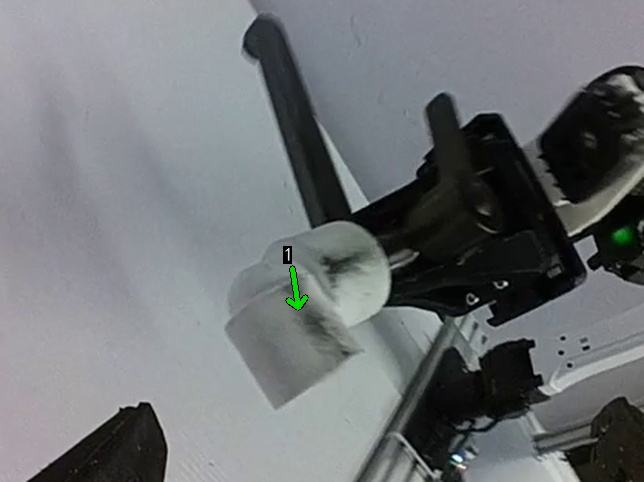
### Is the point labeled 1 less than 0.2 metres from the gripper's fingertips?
Yes

